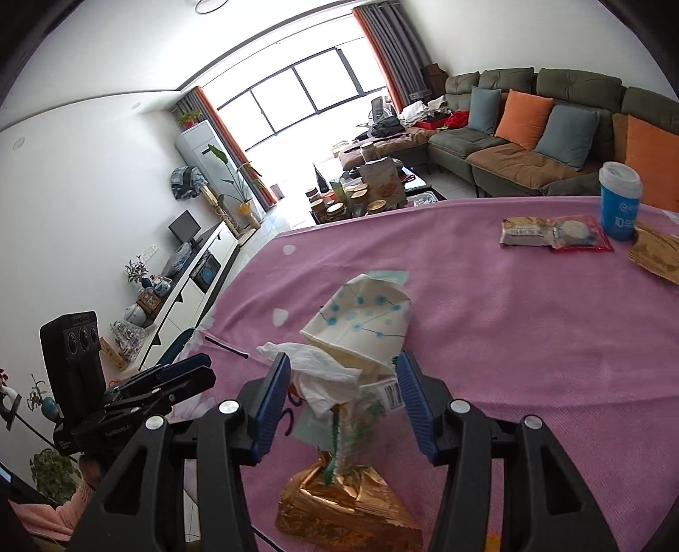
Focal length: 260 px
**camera to the spot at pixel (265, 228) distance pls
Use meters.**
Looks like 2.98 meters.

**Is it more than 5 meters from the camera to the spot at pixel (190, 113)? Yes or no?**
No.

**Not the pixel distance, the real one: how far is the spot at pixel (387, 81) from the spot at pixel (190, 113) (meters)?**
They're about 2.57 meters apart.

**Checking: how far is the spot at pixel (427, 232) from my camera right now (meters)?**
0.29 meters, roughly.

**In this image, is the spot at pixel (337, 86) over 2 meters away from the camera? Yes or no?**
Yes.

**Is the gap between the camera and the spot at pixel (387, 81) smaller than 5 meters? Yes or no?**
Yes.

